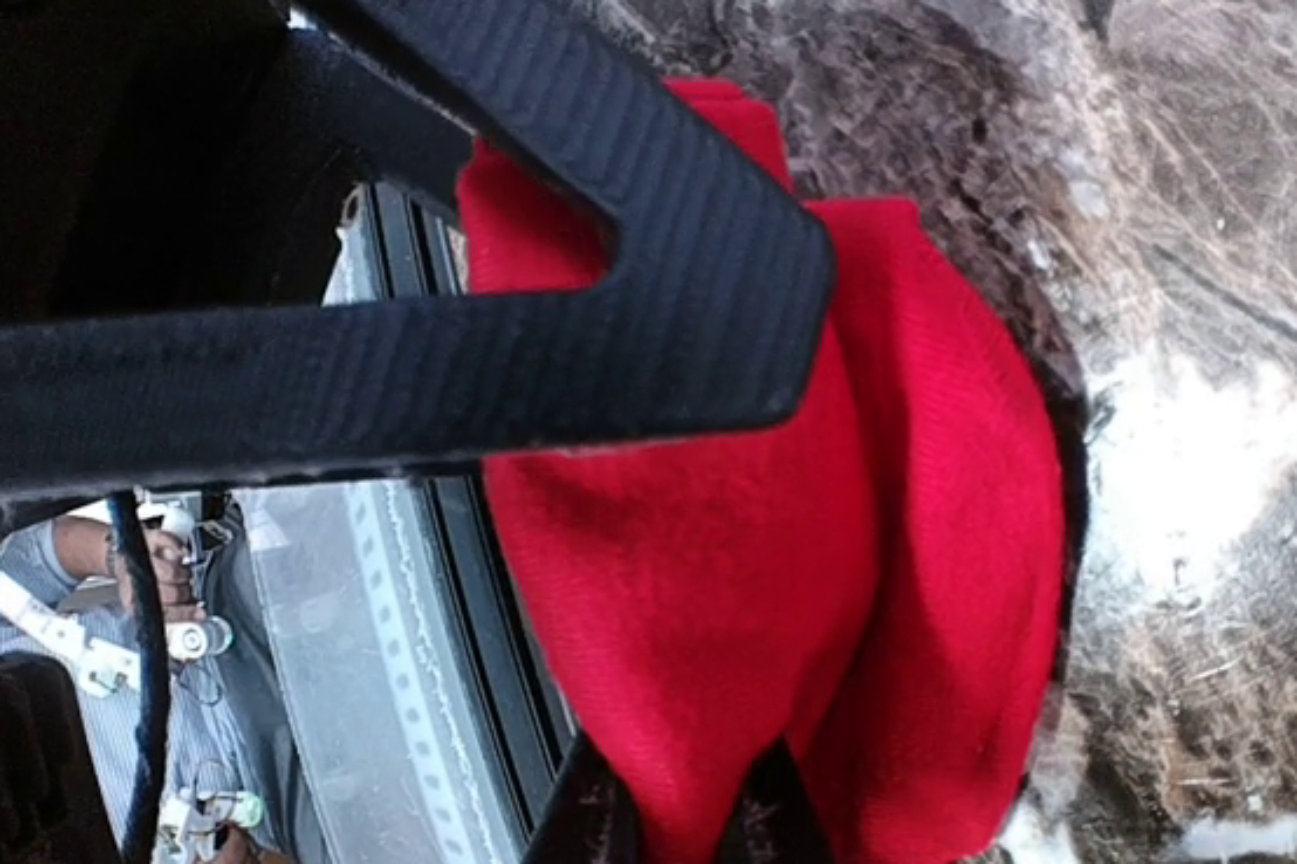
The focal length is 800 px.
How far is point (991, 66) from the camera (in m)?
0.063
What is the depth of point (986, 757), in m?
0.070
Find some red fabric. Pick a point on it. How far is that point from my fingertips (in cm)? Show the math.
Where the fingertips would meet: pixel (682, 744), depth ~ 8.1 cm
Red fabric: pixel (832, 579), depth ~ 6.9 cm
Forward = object depth - fingertip depth = 6.9 - 8.1 = -1.2 cm
Right of the fingertips ~ 1.3 cm
Down from the fingertips ~ -1.9 cm
Total distance = sqrt(forward**2 + right**2 + down**2) = sqrt((-1.2)**2 + 1.3**2 + (-1.9)**2) = 2.6 cm
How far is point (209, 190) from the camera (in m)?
0.089
